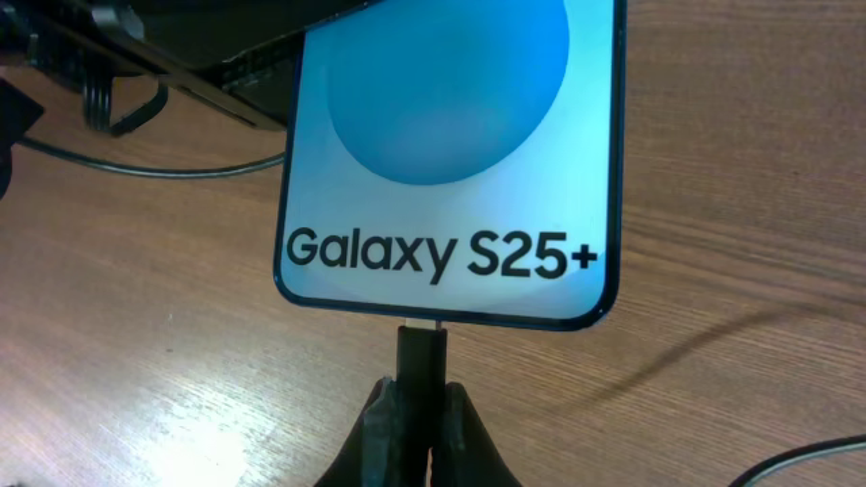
the phone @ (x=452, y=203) lateral offset from the gripper axis: 0.5 centimetres to the right
depth of the phone: 9.1 centimetres
